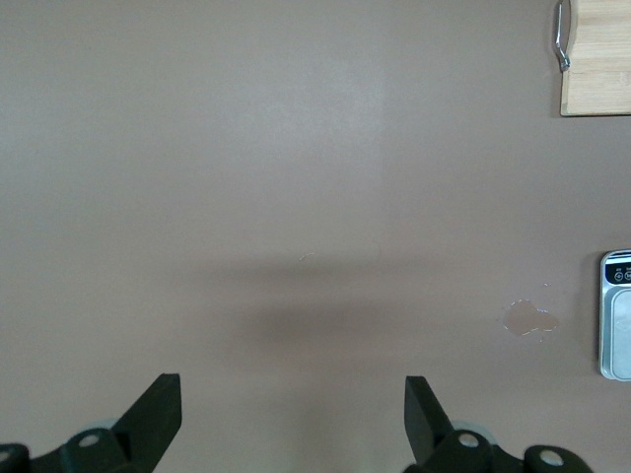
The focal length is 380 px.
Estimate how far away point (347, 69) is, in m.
0.54
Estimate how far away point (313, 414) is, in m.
0.62
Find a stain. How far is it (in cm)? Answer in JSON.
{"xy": [525, 319], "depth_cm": 59.4}
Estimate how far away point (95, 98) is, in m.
0.55
